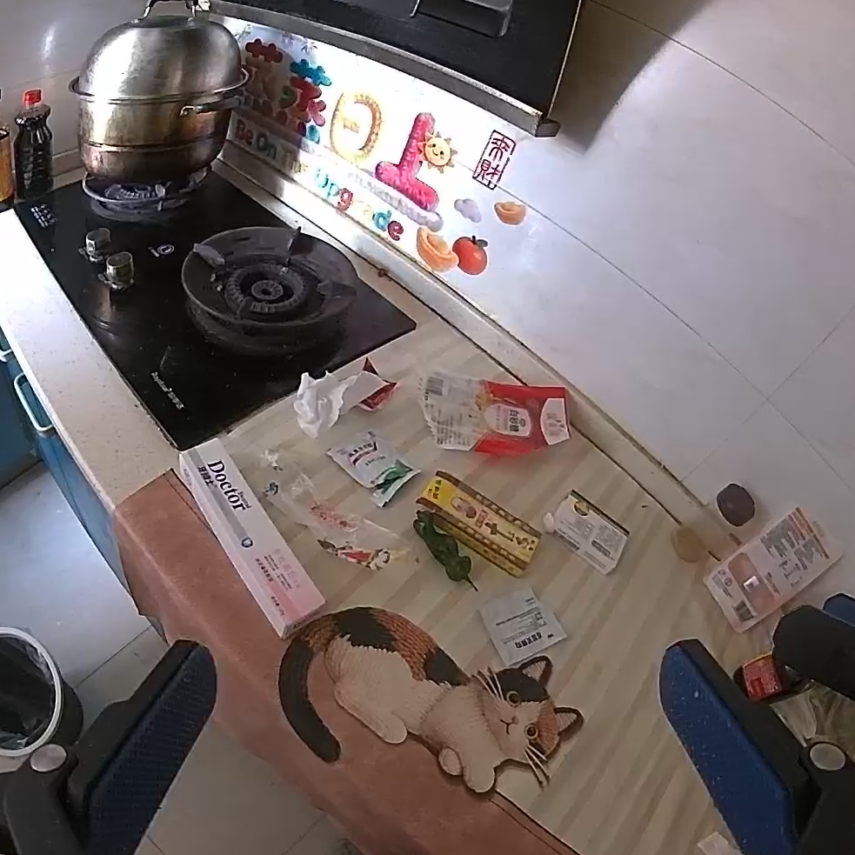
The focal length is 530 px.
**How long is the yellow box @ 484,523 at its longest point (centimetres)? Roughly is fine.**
About 14 centimetres.

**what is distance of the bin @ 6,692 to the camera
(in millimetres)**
I'd estimate 742 millimetres.

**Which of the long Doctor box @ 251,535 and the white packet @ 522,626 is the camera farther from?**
It would be the white packet.

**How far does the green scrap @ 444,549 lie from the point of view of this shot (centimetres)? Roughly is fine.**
I'd estimate 54 centimetres.

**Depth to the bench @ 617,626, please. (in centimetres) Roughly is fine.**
The depth is 56 centimetres.

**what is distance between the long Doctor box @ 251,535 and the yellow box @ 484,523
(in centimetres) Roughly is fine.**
24 centimetres or so.

